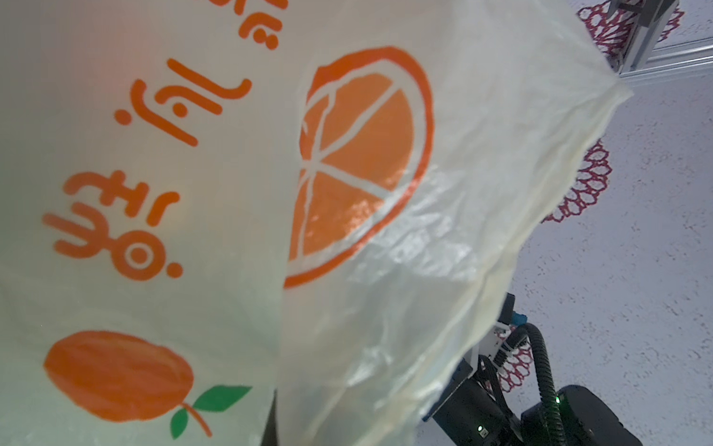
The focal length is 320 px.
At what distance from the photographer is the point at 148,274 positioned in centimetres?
11.1

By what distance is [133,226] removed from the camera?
109 mm

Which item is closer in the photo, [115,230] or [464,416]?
[115,230]

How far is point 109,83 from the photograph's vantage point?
105 mm

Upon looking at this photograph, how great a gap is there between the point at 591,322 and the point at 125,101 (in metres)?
0.804

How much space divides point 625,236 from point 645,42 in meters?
0.315

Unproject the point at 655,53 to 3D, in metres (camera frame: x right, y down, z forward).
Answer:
(0.530, -0.288, 0.665)

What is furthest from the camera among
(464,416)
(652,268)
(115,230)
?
(652,268)

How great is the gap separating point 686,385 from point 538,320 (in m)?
0.202

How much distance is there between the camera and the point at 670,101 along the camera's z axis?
26.84 inches

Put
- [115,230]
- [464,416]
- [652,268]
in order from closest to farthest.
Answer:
[115,230] < [464,416] < [652,268]

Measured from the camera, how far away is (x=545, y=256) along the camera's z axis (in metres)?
0.728

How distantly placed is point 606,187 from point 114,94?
0.819 meters

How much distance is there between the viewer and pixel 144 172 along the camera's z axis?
0.110m

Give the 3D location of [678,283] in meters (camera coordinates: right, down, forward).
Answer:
(0.536, 0.092, 0.647)

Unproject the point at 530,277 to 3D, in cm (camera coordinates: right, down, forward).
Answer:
(35.0, 10.3, 73.4)

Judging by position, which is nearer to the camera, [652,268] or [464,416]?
[464,416]

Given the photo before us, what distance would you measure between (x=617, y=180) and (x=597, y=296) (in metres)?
0.210

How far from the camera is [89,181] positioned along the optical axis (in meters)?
0.103

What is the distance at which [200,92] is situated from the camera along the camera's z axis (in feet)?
0.374

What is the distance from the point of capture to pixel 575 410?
286 mm

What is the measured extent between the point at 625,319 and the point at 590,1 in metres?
0.510
